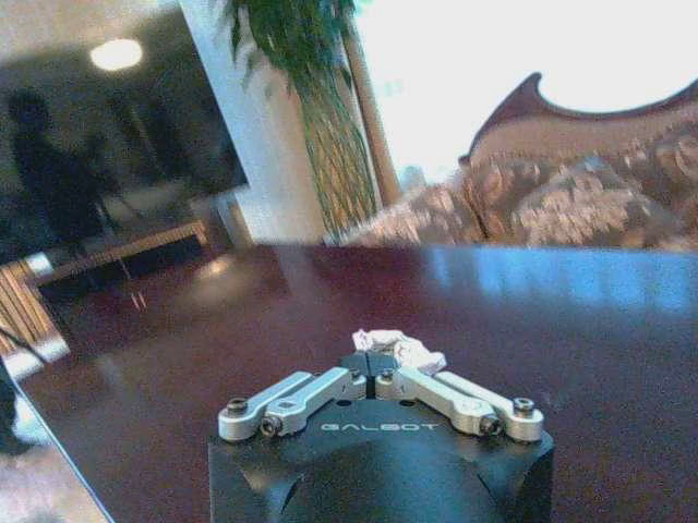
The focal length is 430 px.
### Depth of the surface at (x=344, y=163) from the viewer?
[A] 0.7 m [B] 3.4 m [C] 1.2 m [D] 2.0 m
[D] 2.0 m

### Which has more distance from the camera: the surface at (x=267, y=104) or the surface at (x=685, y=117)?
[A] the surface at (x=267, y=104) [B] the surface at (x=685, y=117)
[A] the surface at (x=267, y=104)

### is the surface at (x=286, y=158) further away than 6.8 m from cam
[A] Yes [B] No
[B] No

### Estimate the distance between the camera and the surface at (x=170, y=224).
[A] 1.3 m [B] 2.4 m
[B] 2.4 m

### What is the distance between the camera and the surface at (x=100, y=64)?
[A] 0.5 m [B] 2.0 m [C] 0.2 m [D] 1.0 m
[B] 2.0 m

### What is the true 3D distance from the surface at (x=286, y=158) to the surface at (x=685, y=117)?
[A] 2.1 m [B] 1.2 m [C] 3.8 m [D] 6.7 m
[A] 2.1 m

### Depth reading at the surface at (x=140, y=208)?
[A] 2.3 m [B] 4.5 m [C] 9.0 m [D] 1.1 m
[A] 2.3 m

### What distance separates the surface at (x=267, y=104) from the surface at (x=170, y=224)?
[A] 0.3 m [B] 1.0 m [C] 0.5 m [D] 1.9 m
[B] 1.0 m

